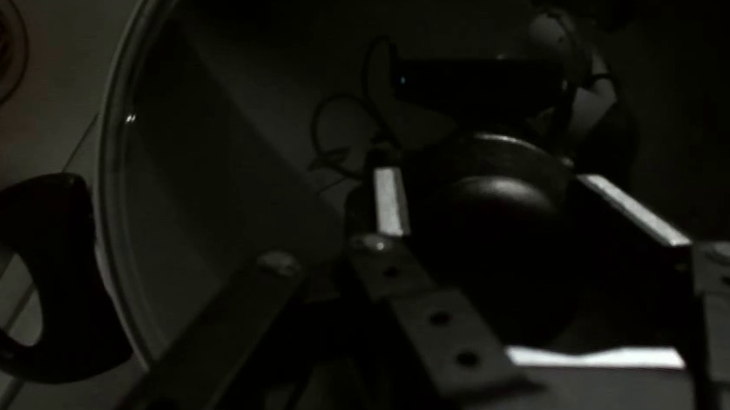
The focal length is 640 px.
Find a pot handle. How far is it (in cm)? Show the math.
Location: (33, 218)
Endpoints: (3, 190), (55, 382)
Apparent size = sqrt((55 - 3)**2 + (382 - 190)**2) = 199 px
True size ~ 8.0 cm
Distance = focal length * true size / apparent size = 640 * 8.0 / 199 = 25.7 cm
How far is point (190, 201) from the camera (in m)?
0.231
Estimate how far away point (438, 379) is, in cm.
8.5
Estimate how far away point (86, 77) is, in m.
0.521
